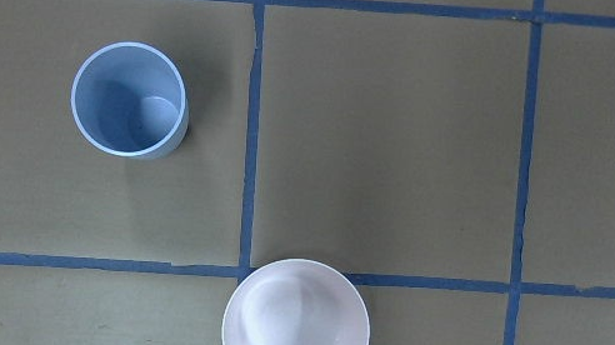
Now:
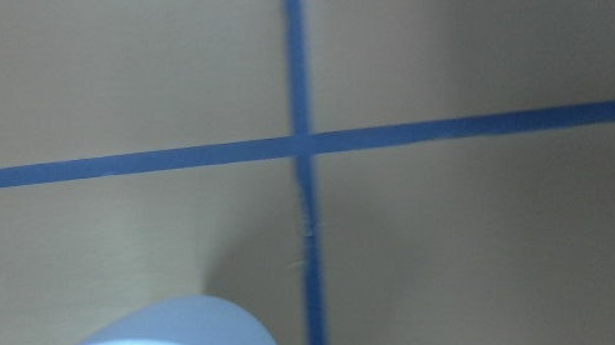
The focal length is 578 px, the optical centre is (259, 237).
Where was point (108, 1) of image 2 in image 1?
out of view
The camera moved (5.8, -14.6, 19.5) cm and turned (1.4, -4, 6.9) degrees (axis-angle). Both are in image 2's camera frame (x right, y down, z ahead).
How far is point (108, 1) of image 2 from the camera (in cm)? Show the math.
Match in image 1: out of view, so can't triangulate
Depth by eye: about 31.0 cm
